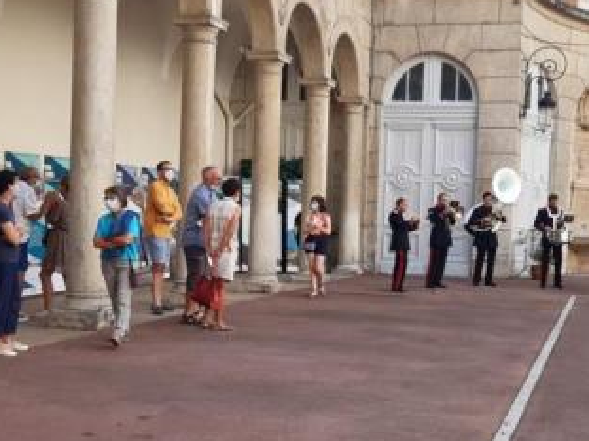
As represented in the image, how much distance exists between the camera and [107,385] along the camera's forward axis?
7.63m

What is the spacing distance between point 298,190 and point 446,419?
15.6m

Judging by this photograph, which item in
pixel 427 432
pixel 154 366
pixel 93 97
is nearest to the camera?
pixel 427 432

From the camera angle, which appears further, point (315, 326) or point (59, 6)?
point (59, 6)

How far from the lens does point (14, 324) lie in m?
8.94

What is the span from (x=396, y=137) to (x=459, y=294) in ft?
19.1

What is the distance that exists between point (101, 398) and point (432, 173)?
1498 cm

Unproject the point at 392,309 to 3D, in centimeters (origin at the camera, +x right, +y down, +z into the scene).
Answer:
(137, 124, 1375)

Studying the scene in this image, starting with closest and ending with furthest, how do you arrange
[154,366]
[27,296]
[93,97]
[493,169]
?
[154,366], [93,97], [27,296], [493,169]

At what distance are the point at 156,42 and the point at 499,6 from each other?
704 centimetres

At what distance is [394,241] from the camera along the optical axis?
1601 cm

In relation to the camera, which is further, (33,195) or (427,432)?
(33,195)

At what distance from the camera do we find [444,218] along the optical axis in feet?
54.5

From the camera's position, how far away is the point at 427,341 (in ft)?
34.6

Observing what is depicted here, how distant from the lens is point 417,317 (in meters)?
12.9

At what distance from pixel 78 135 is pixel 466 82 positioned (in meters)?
12.3

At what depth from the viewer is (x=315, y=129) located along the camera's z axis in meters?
18.3

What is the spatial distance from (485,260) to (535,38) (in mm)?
5060

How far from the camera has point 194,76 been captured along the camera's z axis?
1298cm

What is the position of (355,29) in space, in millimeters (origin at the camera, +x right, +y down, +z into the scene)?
(1226, -3805, 20090)

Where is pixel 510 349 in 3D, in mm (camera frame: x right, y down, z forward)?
(2254, 1344, 10195)

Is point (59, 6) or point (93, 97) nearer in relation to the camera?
point (93, 97)

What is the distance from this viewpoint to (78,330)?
10.3 m
